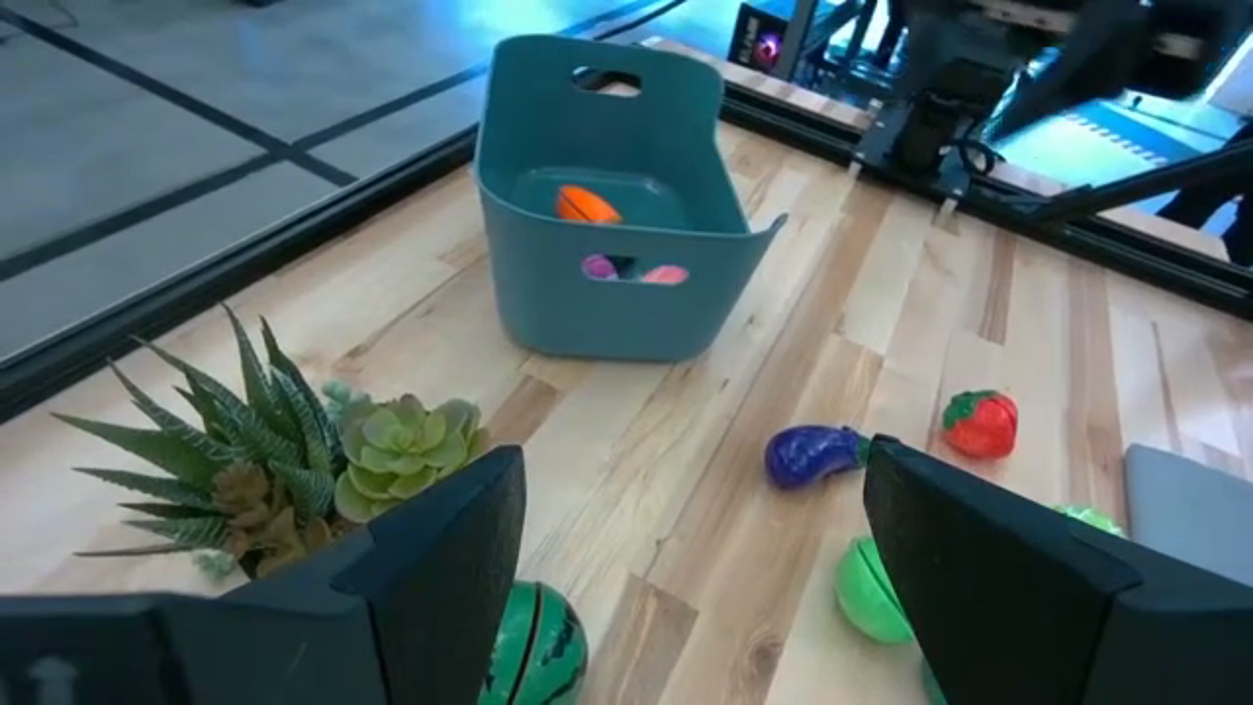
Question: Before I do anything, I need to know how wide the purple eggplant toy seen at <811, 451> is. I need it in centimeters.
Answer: Approx. 2.9 centimeters.

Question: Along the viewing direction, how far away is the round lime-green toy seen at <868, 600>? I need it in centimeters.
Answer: Approx. 30.5 centimeters.

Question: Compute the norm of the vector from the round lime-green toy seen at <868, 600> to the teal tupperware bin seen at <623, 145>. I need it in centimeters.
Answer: Approx. 43.3 centimeters.

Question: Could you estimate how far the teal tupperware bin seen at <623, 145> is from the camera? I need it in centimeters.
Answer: Approx. 58.0 centimeters.

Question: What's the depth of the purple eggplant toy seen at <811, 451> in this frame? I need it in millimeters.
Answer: Approx. 370 millimeters.

